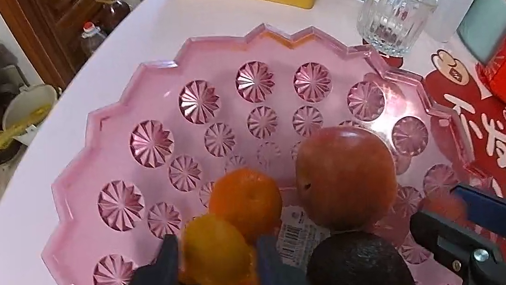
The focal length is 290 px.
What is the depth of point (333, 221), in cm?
15.3
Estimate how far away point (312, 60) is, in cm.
18.8
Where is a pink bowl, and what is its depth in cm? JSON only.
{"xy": [234, 102], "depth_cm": 19.6}
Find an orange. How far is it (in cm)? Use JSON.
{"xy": [245, 197], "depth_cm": 16.3}
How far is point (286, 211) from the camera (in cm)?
19.4
